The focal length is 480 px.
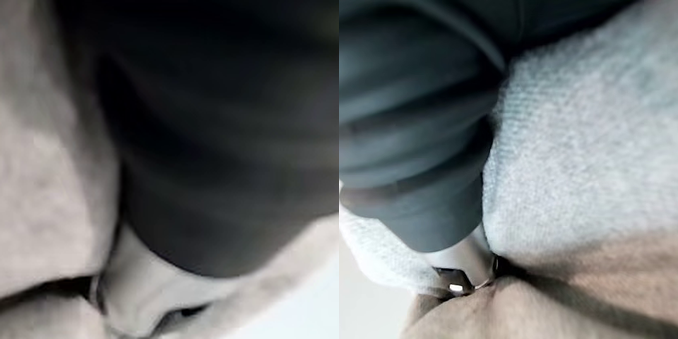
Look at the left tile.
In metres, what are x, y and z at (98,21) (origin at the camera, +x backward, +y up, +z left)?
(-0.063, 0.018, 0.009)

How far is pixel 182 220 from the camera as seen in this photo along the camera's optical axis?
0.08 meters

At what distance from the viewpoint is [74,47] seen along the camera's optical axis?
68 mm

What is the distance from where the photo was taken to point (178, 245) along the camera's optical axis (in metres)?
0.08

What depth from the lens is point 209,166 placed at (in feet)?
0.23

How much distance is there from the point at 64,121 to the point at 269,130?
0.03 m

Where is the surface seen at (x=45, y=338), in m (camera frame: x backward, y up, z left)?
(-0.081, -0.030, 0.021)

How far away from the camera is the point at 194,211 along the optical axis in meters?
0.07

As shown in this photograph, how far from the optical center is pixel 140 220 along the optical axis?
0.08 m

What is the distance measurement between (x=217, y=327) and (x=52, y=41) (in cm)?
6.5

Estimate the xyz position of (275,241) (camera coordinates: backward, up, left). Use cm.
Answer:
(-8.0, -1.1, -1.6)

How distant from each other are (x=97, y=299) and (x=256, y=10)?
0.06 metres

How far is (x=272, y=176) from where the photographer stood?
0.07 m

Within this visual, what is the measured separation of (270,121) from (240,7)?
13 millimetres

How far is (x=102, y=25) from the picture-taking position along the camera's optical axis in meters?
0.06

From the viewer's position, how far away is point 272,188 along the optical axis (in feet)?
0.23
